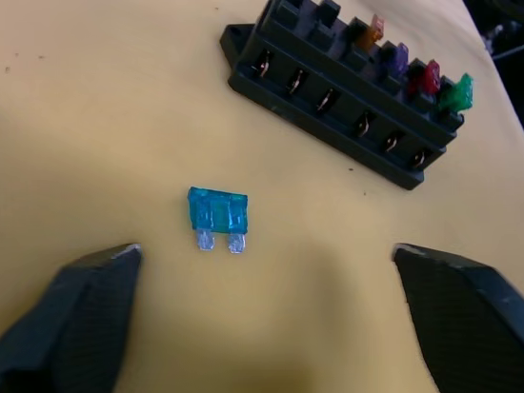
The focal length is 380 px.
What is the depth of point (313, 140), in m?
0.17
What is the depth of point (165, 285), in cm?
10.1
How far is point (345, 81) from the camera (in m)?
0.15
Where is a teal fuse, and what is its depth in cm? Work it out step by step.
Location: (218, 214)
Edges: (189, 217), (246, 223)
Size in pixels = sqrt((246 - 189)**2 + (223 - 217)**2) = 57 px
Actual size ~ 1.7 cm
Distance from the camera = focal length * actual size / size in pixels = 380 * 1.7 / 57 = 11.3 cm
